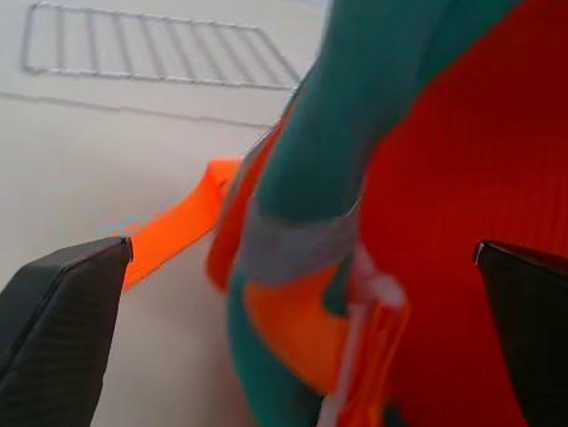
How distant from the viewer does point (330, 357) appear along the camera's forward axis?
0.10 m

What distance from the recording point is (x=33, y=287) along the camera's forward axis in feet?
0.22

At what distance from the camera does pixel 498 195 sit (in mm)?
115

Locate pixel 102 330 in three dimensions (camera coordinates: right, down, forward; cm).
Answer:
(-3.1, 2.0, 8.3)

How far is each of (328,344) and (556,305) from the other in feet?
0.15

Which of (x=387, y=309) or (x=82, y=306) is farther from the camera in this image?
(x=387, y=309)

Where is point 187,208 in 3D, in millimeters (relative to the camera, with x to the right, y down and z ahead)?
(-42, -2, 217)

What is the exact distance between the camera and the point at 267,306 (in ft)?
0.34

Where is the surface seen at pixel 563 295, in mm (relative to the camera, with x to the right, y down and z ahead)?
(41, 12, 73)

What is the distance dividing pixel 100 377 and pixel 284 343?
38 millimetres

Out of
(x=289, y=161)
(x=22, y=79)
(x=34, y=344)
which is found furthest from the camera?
(x=22, y=79)

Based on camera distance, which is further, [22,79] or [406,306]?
[22,79]

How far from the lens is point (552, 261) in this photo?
82 mm

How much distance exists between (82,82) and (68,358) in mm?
275

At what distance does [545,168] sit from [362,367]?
0.192 feet

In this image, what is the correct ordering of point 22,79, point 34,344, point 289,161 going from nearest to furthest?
point 34,344, point 289,161, point 22,79

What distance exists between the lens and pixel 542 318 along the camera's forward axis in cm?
7.8

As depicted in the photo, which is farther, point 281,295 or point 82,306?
point 281,295

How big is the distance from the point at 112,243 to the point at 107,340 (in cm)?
1.8

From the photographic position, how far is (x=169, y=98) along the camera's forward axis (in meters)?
0.32

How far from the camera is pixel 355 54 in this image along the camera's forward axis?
0.235 ft

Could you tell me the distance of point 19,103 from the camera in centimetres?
27.3
